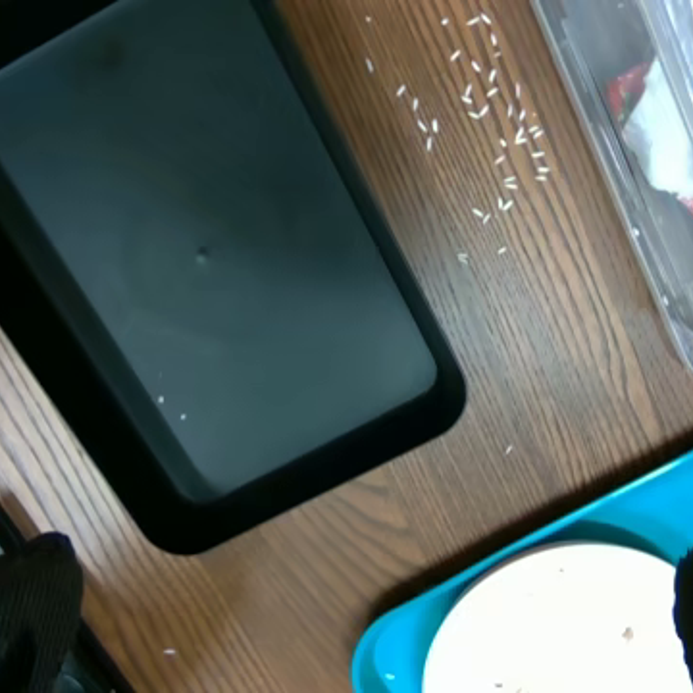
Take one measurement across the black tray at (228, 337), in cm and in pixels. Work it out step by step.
Real span ≈ 19.1 cm
Opposite edges: (3, 326), (345, 150)
Apparent span = √((345 - 3)² + (326 - 150)²) = 385 px
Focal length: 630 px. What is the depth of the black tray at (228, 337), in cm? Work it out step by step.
Distance from the camera = focal length · real span / apparent span = 630 · 19.1 / 385 = 31.3 cm
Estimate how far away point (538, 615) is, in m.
0.382
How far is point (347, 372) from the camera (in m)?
0.348
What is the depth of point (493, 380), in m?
0.355
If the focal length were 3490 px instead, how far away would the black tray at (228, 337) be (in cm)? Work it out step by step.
Distance from the camera = focal length · real span / apparent span = 3490 · 19.1 / 385 = 173.1 cm
